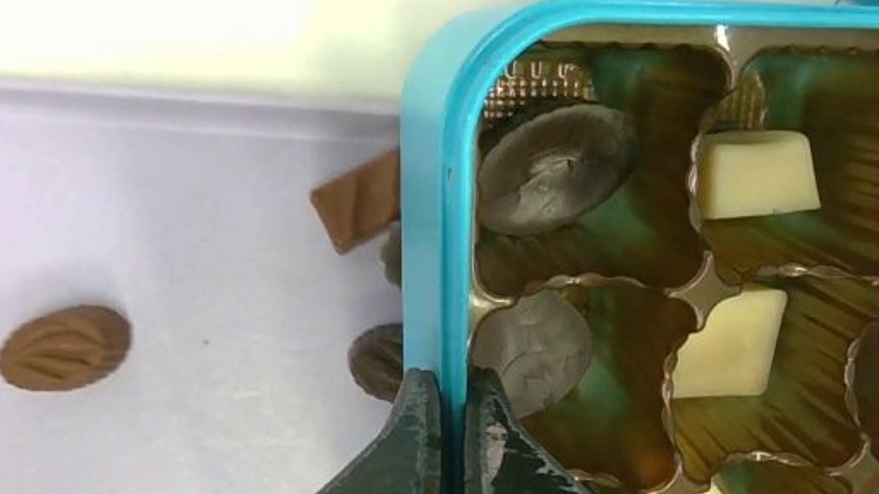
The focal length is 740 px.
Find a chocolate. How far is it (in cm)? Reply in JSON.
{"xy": [64, 350], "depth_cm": 21.5}
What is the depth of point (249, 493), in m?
0.23
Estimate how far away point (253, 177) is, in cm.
23.0
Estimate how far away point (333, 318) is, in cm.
23.4
